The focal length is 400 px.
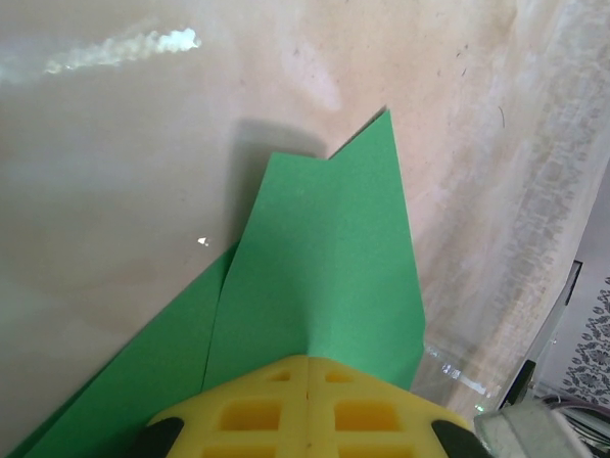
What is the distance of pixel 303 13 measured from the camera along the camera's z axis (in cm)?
6.2

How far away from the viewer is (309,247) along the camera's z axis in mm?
81

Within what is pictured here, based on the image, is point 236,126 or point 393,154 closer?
point 236,126

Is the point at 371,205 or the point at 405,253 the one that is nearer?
the point at 371,205

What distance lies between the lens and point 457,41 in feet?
0.331

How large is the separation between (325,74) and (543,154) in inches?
7.19

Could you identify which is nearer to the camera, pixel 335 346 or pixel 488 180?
pixel 335 346

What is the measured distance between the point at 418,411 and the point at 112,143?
6.1 centimetres

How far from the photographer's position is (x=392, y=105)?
89 millimetres

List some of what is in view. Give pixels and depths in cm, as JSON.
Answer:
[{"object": "pale marbled table", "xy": [106, 185], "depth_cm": 4.9}, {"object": "green paper", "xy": [331, 257], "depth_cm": 8.8}]

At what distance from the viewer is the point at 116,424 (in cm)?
6.1

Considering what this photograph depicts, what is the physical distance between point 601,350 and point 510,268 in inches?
23.27

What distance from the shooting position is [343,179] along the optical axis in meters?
0.083

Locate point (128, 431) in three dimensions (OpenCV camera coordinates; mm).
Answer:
(-28, 32, 63)

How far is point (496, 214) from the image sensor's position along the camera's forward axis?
17.8 centimetres

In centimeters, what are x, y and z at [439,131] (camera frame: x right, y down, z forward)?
(3.7, -2.7, 11.0)

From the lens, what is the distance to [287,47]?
6.2 centimetres

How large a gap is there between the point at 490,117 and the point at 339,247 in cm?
8.3
